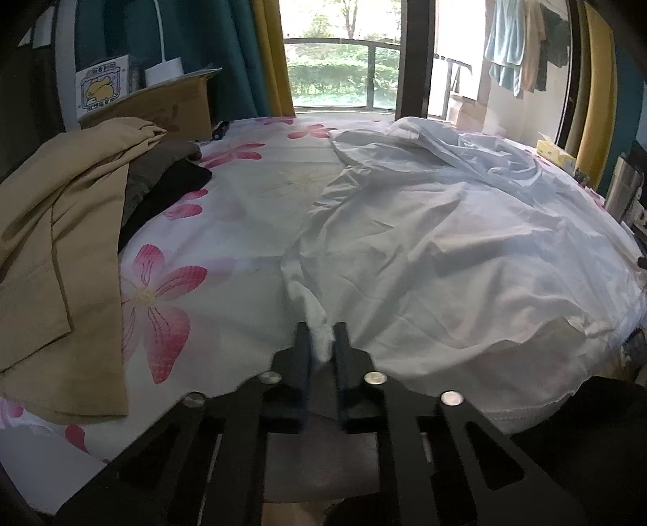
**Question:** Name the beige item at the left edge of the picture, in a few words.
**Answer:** A beige piece of clothing

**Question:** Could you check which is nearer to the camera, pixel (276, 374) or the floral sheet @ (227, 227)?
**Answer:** pixel (276, 374)

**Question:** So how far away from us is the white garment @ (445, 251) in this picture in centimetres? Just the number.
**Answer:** 17.0

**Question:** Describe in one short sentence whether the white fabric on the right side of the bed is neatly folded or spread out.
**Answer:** The white fabric is spread out loosely and wrinkled.

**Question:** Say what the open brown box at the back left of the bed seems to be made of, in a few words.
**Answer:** Cardboard

